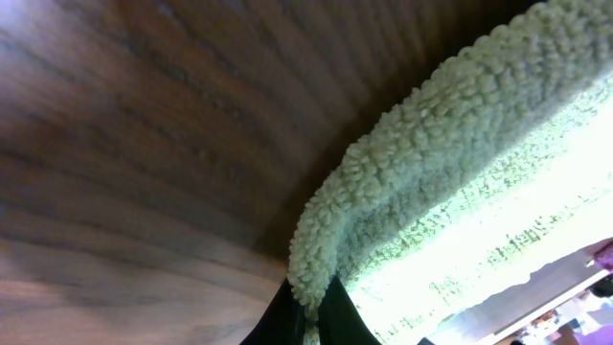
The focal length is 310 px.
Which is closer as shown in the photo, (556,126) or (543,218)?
(556,126)

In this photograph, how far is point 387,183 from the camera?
67 millimetres

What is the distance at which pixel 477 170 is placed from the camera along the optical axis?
0.08 metres

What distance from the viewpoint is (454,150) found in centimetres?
6.8

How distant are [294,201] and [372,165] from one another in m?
0.02

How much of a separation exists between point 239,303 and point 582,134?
119 millimetres

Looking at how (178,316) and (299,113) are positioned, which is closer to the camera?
(299,113)

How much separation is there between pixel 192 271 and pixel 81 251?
0.03m

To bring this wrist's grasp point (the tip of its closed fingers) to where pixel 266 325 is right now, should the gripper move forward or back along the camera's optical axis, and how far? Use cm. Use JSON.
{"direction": "back", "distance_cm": 3.5}

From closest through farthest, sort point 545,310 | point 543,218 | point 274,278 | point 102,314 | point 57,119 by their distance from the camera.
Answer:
1. point 57,119
2. point 102,314
3. point 274,278
4. point 543,218
5. point 545,310

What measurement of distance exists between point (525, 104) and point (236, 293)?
0.287ft

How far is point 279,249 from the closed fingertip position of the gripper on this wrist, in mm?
19

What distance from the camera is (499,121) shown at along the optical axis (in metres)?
0.07

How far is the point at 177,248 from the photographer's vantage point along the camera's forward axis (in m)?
0.07

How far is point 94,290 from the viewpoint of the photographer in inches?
2.55

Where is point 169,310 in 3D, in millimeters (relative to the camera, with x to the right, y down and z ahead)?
(-37, 36, 82)

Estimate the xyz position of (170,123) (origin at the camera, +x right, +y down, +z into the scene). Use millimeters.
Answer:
(-20, -7, 46)

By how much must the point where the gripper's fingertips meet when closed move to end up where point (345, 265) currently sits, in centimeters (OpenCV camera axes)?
(1.2, -0.4, 0.4)

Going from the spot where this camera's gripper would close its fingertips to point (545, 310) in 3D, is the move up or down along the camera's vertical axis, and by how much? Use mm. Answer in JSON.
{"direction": "down", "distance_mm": 446}

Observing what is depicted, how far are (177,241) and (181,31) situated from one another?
0.04 m

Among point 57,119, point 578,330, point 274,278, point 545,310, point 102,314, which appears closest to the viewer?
point 57,119

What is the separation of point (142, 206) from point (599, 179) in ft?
0.53

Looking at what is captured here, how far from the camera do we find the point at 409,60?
5.6 centimetres

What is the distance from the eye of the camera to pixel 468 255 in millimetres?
140

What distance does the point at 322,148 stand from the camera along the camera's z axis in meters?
0.06

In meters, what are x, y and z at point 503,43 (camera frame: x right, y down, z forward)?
(0.037, -0.024, 0.058)

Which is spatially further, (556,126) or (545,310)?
(545,310)
